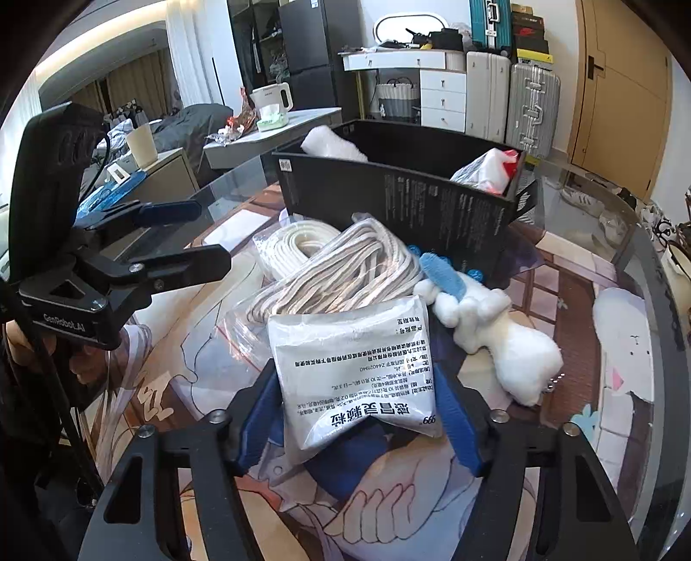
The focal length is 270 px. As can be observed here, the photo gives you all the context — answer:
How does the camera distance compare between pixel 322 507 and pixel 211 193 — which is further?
pixel 211 193

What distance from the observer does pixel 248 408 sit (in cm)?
7.7

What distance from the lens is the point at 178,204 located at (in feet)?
0.55

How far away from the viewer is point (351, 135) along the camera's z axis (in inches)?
9.38

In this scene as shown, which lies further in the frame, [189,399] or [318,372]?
[189,399]

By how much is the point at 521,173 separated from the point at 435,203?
0.07 meters

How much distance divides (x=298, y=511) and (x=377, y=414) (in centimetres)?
6.3

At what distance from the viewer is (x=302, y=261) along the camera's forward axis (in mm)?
167

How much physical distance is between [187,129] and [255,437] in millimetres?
2051

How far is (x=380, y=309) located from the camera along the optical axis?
0.398ft

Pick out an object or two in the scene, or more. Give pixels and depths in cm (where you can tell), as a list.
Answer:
- white medicine pouch (354,371): 11.3 cm
- bagged striped rope (341,276)

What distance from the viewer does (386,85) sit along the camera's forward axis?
5.197 ft

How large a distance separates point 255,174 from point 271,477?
396mm

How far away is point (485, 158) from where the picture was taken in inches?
5.03

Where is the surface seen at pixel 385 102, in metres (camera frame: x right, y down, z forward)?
(0.220, -1.636, 1.737)

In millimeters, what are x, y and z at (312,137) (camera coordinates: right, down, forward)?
(-38, -134, 186)

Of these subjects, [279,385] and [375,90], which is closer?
[279,385]

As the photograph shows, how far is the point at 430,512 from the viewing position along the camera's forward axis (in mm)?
88
